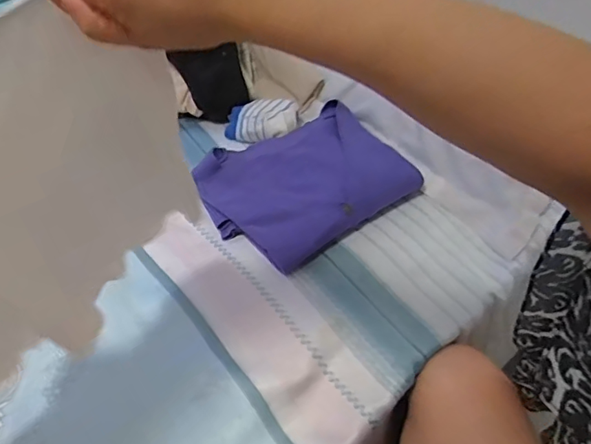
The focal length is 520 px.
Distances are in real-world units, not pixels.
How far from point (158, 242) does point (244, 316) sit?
0.533ft

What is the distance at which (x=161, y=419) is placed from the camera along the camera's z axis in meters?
0.479

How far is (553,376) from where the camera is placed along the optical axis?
308 millimetres

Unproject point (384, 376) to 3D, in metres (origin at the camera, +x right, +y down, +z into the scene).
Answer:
(0.087, 0.151, 0.506)

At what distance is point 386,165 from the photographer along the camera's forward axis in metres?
0.625

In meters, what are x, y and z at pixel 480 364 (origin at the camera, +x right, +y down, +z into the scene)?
(0.181, 0.139, 0.506)

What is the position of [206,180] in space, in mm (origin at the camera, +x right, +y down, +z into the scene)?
(-113, -53, 656)

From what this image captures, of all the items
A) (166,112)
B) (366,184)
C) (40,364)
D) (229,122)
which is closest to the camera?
(166,112)

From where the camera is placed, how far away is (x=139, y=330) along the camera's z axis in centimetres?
54.6

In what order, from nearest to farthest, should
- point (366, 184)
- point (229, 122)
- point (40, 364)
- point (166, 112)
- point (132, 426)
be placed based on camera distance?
point (166, 112), point (132, 426), point (40, 364), point (366, 184), point (229, 122)

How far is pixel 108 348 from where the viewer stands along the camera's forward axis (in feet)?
1.748

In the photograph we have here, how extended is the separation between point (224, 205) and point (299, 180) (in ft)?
0.322

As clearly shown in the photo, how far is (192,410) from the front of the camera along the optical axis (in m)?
0.483

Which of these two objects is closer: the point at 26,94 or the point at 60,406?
the point at 26,94

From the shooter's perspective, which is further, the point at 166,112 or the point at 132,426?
the point at 132,426

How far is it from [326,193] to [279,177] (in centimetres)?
7.1

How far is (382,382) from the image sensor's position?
1.648 feet

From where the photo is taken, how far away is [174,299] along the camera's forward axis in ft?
1.880

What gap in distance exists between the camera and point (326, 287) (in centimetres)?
57.7

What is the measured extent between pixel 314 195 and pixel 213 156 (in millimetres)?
140

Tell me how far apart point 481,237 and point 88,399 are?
0.465 metres

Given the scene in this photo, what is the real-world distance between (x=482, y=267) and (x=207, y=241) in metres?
0.325

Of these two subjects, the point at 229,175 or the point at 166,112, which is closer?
the point at 166,112
